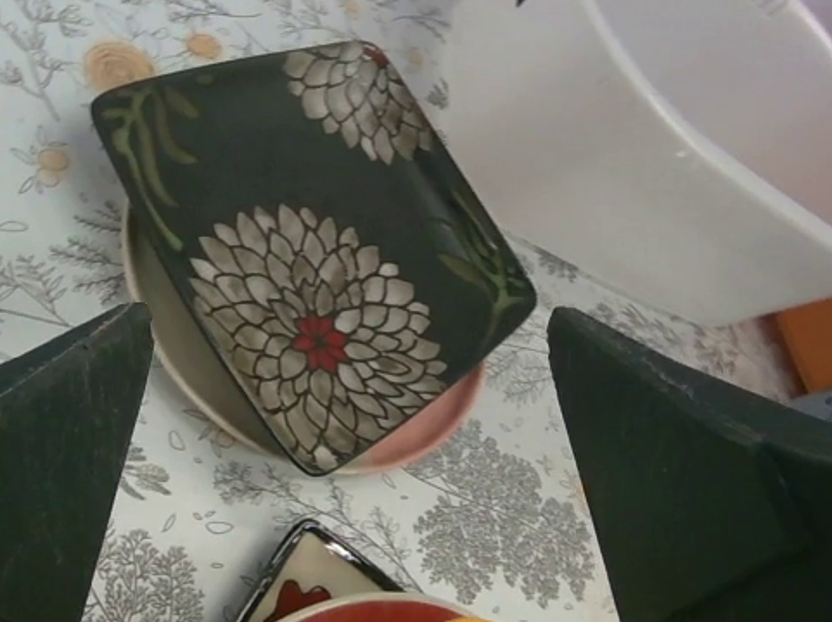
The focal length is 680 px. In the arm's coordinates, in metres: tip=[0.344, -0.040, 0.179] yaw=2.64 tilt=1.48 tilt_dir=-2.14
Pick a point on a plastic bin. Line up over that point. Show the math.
Plastic bin: at (658, 120)
Going straight down, the gripper lands at: (125, 476)
Offset right in the image ≈ 0.175 m
Offset up in the image ≈ 0.155 m
Image right, in the arm's axes = (cos(yaw), sin(yaw)) = (cos(2.64), sin(2.64)) = (-0.877, 0.481)
Image up, in the arm's axes = (-sin(yaw), cos(yaw)) = (-0.481, -0.877)
Move = offset right · image right + offset up · image up = 0.175 · (-0.877, 0.481) + 0.155 · (-0.481, -0.877) = (-0.228, -0.052) m
Goal = tip + move = (0.344, -0.040) + (-0.228, -0.052) = (0.116, -0.092) m
Length of the move = √((-0.228)² + (-0.052)²) = 0.234 m
Lined up before moving (within 0.02 m)? 0.234 ≥ 0.02, so no
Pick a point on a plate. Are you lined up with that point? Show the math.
Plate: at (343, 268)
Going straight down, the gripper lands at: (125, 476)
Offset right in the image ≈ 0.083 m
Offset up in the image ≈ 0.109 m
Image right, in the arm's axes = (cos(yaw), sin(yaw)) = (cos(2.64), sin(2.64)) = (-0.877, 0.481)
Image up, in the arm's axes = (-sin(yaw), cos(yaw)) = (-0.481, -0.877)
Move = offset right · image right + offset up · image up = 0.083 · (-0.877, 0.481) + 0.109 · (-0.481, -0.877) = (-0.125, -0.056) m
Goal = tip + move = (0.344, -0.040) + (-0.125, -0.056) = (0.219, -0.096) m
Length of the move = √((-0.125)² + (-0.056)²) = 0.137 m
Lined up (within 0.02 m)? 0.137 ≥ 0.02, so no
